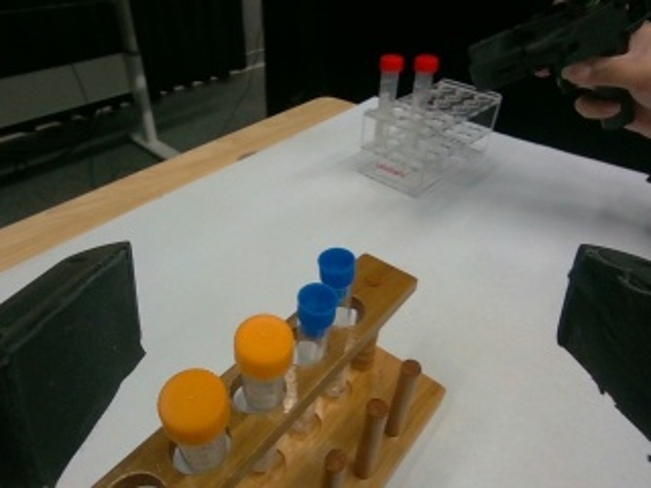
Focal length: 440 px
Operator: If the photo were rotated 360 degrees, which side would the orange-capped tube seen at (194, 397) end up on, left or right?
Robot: left
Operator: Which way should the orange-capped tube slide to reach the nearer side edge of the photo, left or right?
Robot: left
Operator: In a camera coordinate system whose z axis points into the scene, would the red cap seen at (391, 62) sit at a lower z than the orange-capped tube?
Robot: no
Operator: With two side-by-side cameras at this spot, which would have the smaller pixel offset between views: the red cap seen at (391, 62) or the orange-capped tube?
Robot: the red cap
